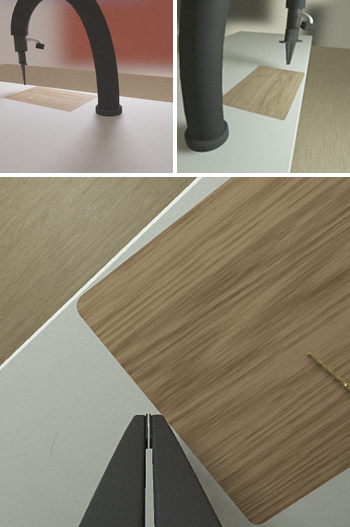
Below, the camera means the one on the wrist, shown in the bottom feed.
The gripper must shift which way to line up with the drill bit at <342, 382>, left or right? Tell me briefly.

Right for the drill bit at <342, 382>.

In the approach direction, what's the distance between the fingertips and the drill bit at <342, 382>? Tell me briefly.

Approximately 26 millimeters.

